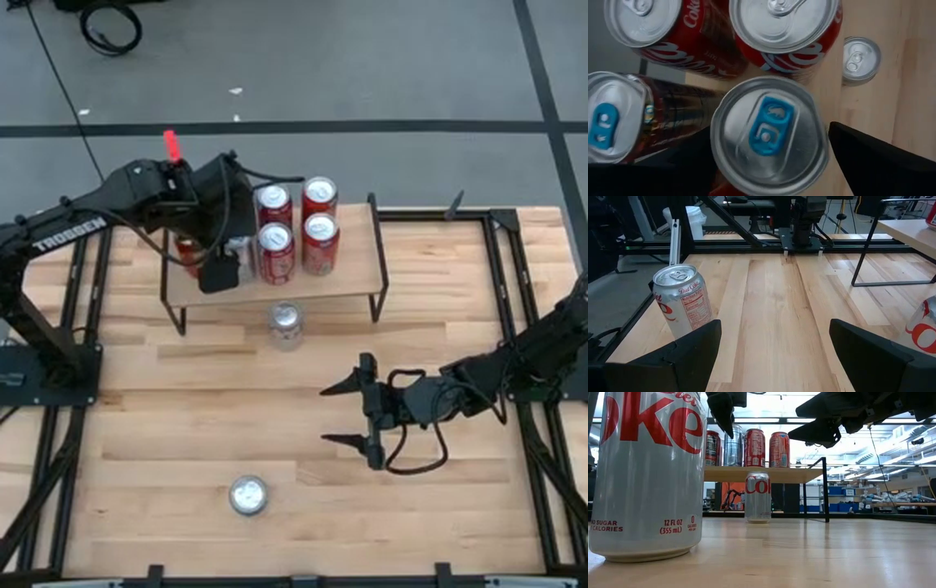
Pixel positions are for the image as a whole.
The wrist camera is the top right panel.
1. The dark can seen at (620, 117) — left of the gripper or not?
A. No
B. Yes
B
